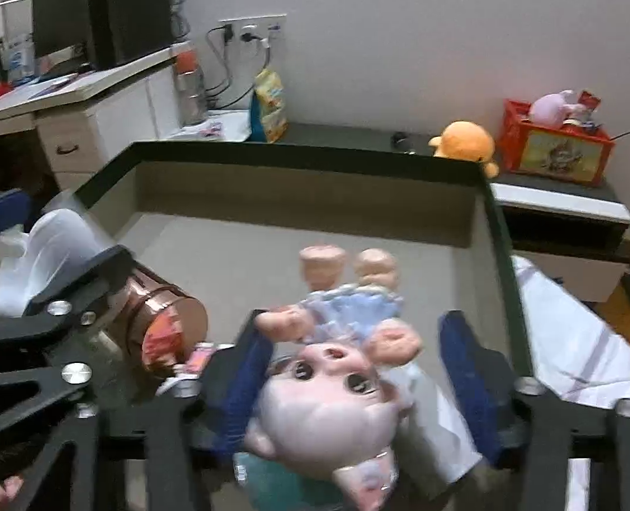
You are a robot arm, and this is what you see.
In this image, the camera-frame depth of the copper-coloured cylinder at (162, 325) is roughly 15 cm.
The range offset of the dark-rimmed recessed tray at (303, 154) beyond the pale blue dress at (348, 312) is 13 cm.
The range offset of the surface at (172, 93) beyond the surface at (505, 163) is 14 cm.
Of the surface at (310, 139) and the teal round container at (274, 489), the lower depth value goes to the teal round container at (274, 489).
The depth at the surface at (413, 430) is 11 cm.
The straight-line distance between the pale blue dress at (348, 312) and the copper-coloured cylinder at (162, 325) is 9 cm.
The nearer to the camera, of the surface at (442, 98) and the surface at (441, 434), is the surface at (441, 434).
